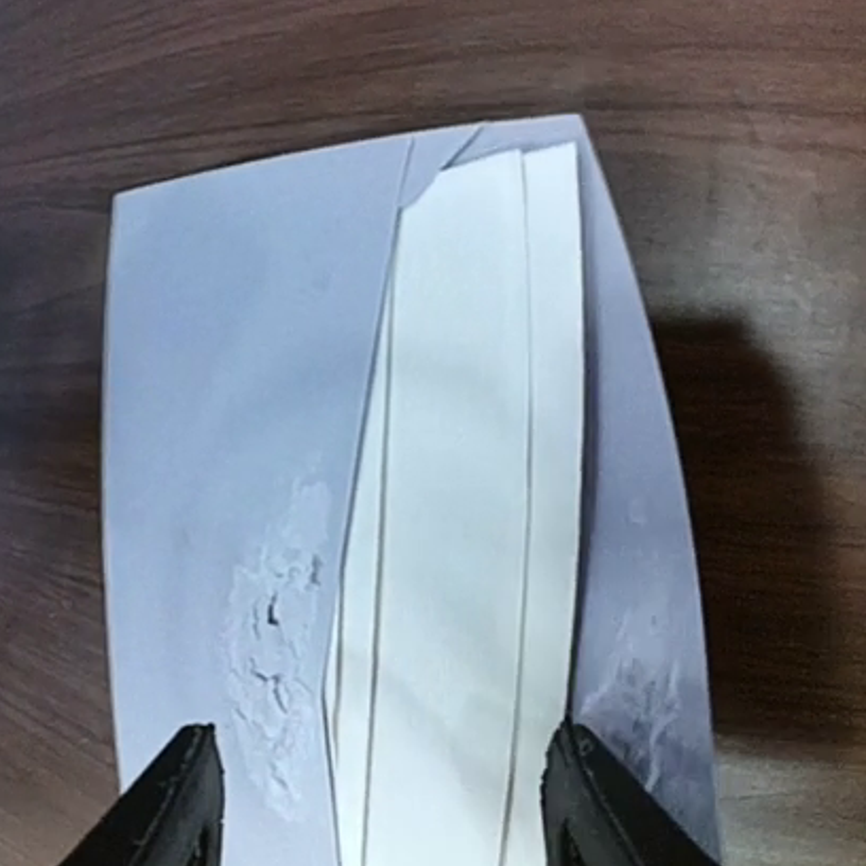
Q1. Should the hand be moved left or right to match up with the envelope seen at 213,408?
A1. Relative to my fingers, the envelope seen at 213,408 is on my left.

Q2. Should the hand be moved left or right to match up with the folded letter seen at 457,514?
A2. Relative to my fingers, the folded letter seen at 457,514 is on my right.

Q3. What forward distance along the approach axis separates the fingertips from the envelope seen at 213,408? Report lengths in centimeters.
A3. The approach-axis offset between the TCP and the envelope seen at 213,408 is 8.6 cm.

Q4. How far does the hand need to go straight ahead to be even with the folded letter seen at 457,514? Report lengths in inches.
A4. In the gripper's forward direction, the gap from the tips to the folded letter seen at 457,514 measures 1.9 in.

